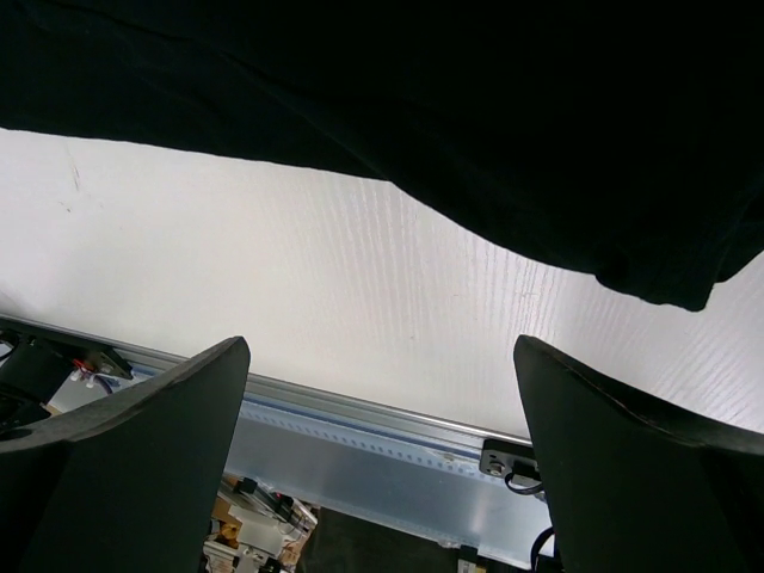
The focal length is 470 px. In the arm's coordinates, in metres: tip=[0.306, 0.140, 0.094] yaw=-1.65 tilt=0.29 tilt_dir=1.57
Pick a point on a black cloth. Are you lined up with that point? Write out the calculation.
Black cloth: pixel (587, 136)
Going straight down, the gripper lands at: (436, 184)
Offset right in the image ≈ 0.046 m
Offset up in the image ≈ 0.056 m
Image right, in the arm's axes = (cos(yaw), sin(yaw)) = (cos(-1.65), sin(-1.65)) = (-0.079, -0.997)
Image up, in the arm's axes = (-sin(yaw), cos(yaw)) = (0.997, -0.079)
Move = offset right × image right + offset up × image up = 0.046 × (-0.079, -0.997) + 0.056 × (0.997, -0.079) = (0.052, -0.050) m
Goal = tip + move = (0.306, 0.140) + (0.052, -0.050) = (0.358, 0.090) m
Length of the move = √(0.052² + (-0.050)²) = 0.072 m
Lined up (within 0.02 m)? 0.072 ≥ 0.02, so no
